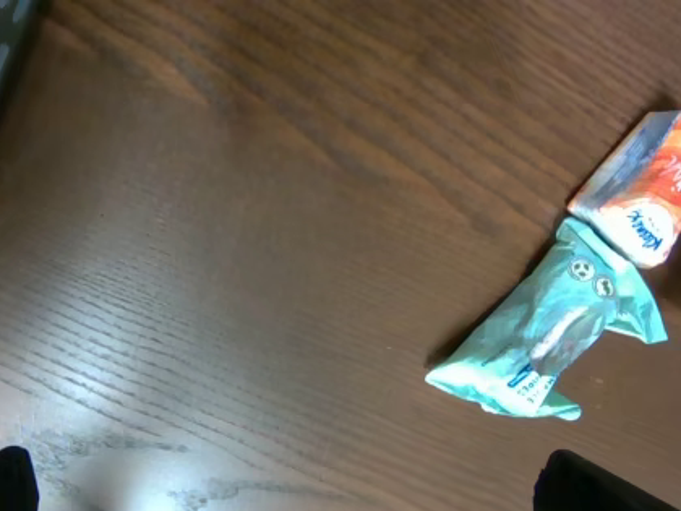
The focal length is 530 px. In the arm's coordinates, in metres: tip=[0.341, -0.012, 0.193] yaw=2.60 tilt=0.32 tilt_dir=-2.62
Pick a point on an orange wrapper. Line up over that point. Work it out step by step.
Orange wrapper: at (665, 169)
Going straight down, the gripper lands at: (223, 289)
Error right in the picture ~ 0.234 m
Error up in the picture ~ 0.066 m
Picture right, in the arm's axes = (cos(yaw), sin(yaw)) = (cos(2.60), sin(2.60)) = (-0.857, 0.516)
Picture up, in the arm's axes = (-sin(yaw), cos(yaw)) = (-0.516, -0.857)
Move = error right * picture right + error up * picture up = 0.234 * (-0.857, 0.516) + 0.066 * (-0.516, -0.857) = (-0.235, 0.064) m
New position = tip + move = (0.341, -0.012) + (-0.235, 0.064) = (0.106, 0.052) m
Distance to move = sqrt((-0.235)**2 + 0.064**2) = 0.244 m
Lined up already (within 0.02 m)? 0.244 >= 0.02, so no
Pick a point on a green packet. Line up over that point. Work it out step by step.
Green packet: at (582, 294)
Going straight down, the gripper lands at: (223, 289)
Error right in the picture ~ 0.192 m
Error up in the picture ~ 0.000 m
Picture right, in the arm's axes = (cos(yaw), sin(yaw)) = (cos(2.60), sin(2.60)) = (-0.857, 0.516)
Picture up, in the arm's axes = (-sin(yaw), cos(yaw)) = (-0.516, -0.857)
Move = error right * picture right + error up * picture up = 0.192 * (-0.857, 0.516) + 0.000 * (-0.516, -0.857) = (-0.165, 0.099) m
New position = tip + move = (0.341, -0.012) + (-0.165, 0.099) = (0.176, 0.087) m
Distance to move = sqrt((-0.165)**2 + 0.099**2) = 0.192 m
Lined up already (within 0.02 m)? 0.192 >= 0.02, so no
